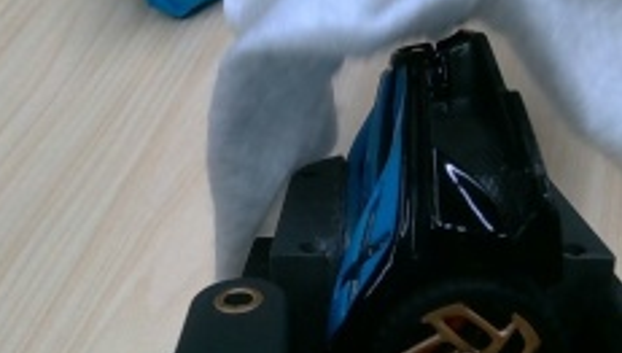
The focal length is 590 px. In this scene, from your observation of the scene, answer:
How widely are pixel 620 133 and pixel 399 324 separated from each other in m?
0.06

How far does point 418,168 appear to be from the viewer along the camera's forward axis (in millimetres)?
74

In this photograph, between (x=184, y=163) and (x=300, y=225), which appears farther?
(x=184, y=163)

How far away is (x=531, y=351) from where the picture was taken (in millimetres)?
70

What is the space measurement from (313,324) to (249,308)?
1.1 centimetres

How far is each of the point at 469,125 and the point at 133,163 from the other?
0.651ft

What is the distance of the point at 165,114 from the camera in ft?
0.86

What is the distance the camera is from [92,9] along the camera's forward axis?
31.7 centimetres

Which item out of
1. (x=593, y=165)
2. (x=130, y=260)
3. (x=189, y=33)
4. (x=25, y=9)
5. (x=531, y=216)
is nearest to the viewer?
(x=531, y=216)

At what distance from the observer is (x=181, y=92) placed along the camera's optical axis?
0.27m

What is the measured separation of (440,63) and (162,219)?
0.559ft

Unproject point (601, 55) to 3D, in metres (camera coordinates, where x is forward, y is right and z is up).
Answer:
(0.102, 0.053, 0.022)

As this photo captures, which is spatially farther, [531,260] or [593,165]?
[593,165]

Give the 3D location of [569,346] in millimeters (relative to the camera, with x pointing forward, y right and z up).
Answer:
(73, 33, -22)

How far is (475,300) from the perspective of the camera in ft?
0.23

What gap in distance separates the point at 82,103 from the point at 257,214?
0.21m

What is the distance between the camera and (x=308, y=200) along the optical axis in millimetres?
89

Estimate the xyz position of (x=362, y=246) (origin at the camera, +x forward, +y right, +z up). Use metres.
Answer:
(0.077, 0.007, -0.009)

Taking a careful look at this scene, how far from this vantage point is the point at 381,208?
77mm

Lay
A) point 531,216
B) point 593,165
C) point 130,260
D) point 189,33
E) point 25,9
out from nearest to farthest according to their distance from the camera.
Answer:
point 531,216
point 593,165
point 130,260
point 189,33
point 25,9

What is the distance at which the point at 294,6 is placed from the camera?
7.5 cm

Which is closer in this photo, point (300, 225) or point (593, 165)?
point (300, 225)
